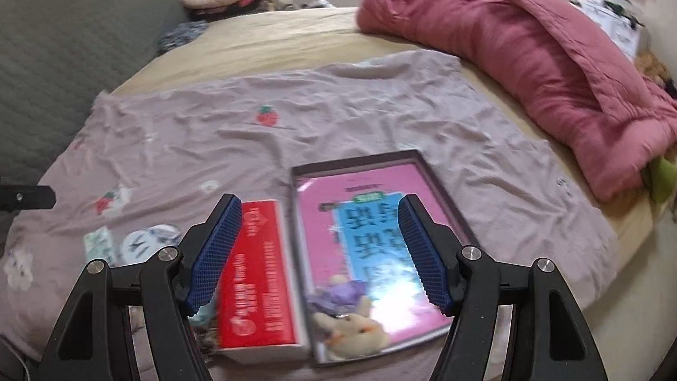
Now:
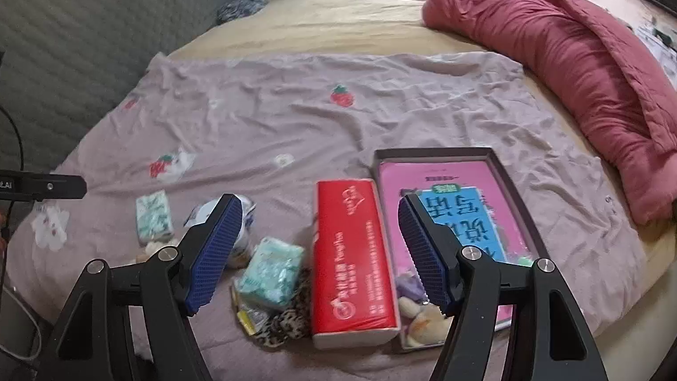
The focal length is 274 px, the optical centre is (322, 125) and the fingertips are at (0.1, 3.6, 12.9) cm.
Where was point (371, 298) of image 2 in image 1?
[268, 316]
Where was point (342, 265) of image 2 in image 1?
[242, 285]
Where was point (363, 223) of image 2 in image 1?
[262, 244]
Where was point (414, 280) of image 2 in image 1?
[327, 295]
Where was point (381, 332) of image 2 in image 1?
[281, 348]
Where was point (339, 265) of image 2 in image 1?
[239, 285]
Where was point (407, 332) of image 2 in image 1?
[327, 346]
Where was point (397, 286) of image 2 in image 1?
[309, 302]
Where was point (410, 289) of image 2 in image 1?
[322, 305]
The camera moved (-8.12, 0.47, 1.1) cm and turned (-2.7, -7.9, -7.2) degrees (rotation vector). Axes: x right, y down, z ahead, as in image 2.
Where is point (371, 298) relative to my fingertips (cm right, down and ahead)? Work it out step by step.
Match in image 1: (268, 316)
Lens distortion: too large to triangulate
Depth: about 19.8 cm
Right of the camera: about 4.2 cm
Down from the camera: about 14.8 cm
From the fingertips = (right, down, depth) - fingertips = (4.2, 14.8, 19.8) - (0.1, 3.6, 12.9) = (4.1, 11.2, 6.9) cm
Would closing now pinch that exact spot? no
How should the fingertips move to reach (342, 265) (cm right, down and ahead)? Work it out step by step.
Match in image 1: (242, 285)
Lens distortion: too large to triangulate
Depth: about 22.7 cm
Right of the camera: about 1.8 cm
Down from the camera: about 12.8 cm
From the fingertips = (right, down, depth) - fingertips = (1.8, 12.8, 22.7) - (0.1, 3.6, 12.9) = (1.7, 9.2, 9.8) cm
Would closing now pinch that exact spot? no
